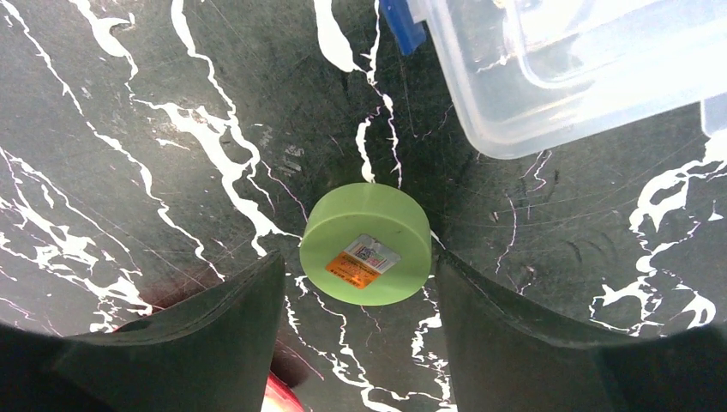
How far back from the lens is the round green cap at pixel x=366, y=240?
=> ~13.1 centimeters
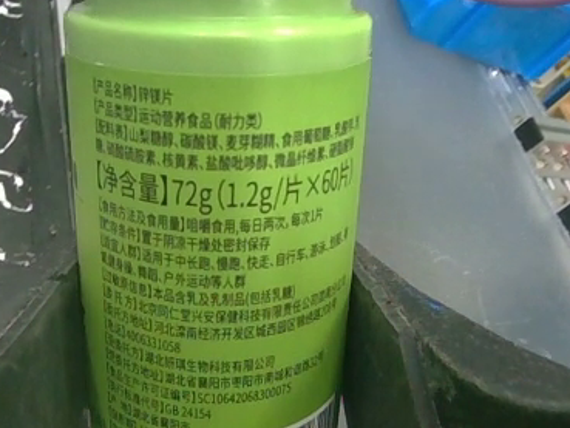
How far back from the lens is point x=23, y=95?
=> ~45.9 centimeters
